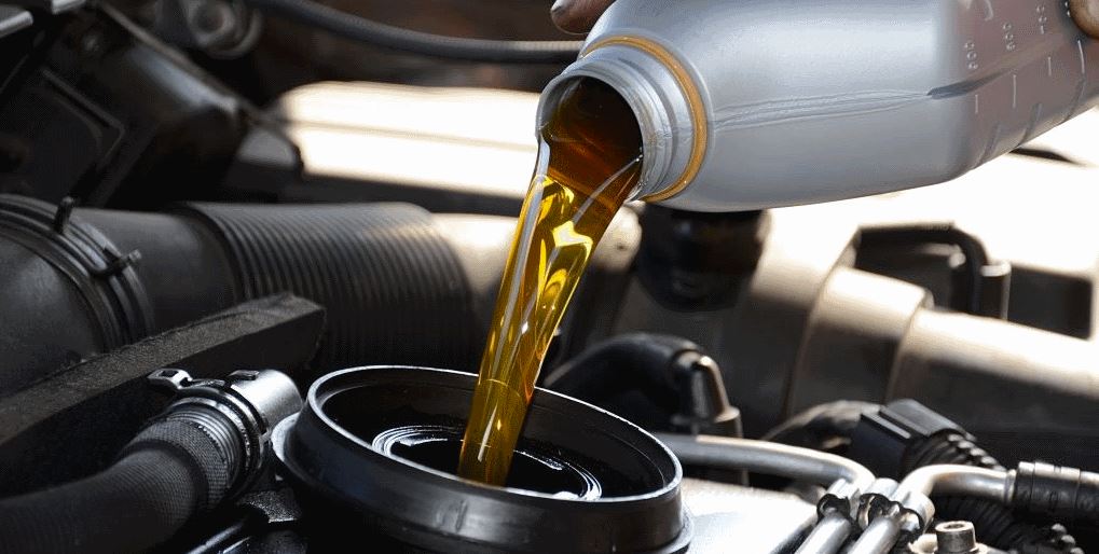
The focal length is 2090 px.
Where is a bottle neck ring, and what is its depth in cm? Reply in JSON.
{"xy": [682, 97], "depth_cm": 55.1}
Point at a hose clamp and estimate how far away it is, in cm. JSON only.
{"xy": [237, 406], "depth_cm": 59.4}
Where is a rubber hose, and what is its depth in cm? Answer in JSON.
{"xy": [355, 278], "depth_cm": 79.8}
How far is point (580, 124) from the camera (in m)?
0.573
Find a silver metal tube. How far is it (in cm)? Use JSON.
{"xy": [766, 459], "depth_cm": 69.4}
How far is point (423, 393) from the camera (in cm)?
61.3
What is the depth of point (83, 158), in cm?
87.8
